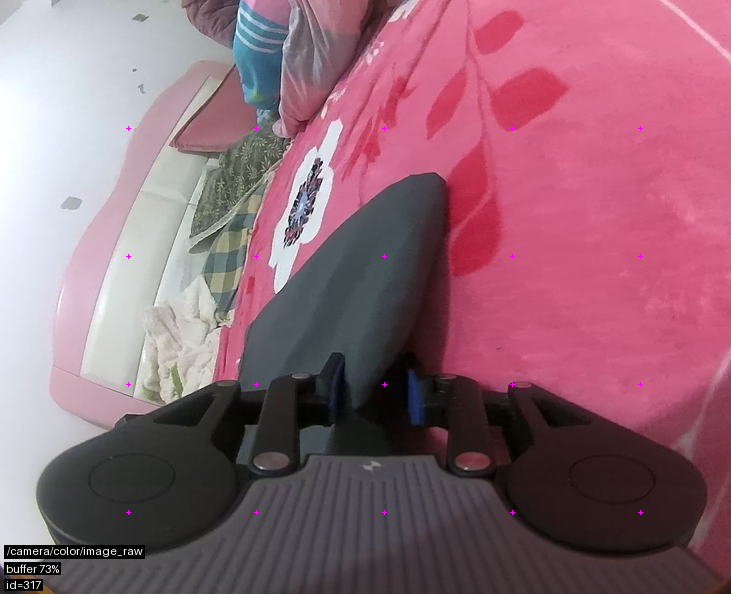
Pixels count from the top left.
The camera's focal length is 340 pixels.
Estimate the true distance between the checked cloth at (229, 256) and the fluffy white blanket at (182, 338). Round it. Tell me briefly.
Close to 26 centimeters.
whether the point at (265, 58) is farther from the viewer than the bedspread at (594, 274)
yes
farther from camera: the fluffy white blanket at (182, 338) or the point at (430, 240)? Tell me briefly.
The farther one is the fluffy white blanket at (182, 338).
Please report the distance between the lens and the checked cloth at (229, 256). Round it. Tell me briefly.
Approximately 84 centimeters.
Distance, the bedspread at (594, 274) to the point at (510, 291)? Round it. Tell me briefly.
approx 4 centimeters
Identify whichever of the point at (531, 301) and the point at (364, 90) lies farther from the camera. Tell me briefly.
The point at (364, 90) lies farther out.
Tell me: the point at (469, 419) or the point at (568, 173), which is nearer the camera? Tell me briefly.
The point at (469, 419) is in front.
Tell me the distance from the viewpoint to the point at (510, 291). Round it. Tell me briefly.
13 centimeters from the camera.
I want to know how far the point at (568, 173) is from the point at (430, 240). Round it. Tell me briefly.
The distance is about 7 centimeters.
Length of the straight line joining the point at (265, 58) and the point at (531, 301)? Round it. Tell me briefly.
My estimate is 74 centimeters.
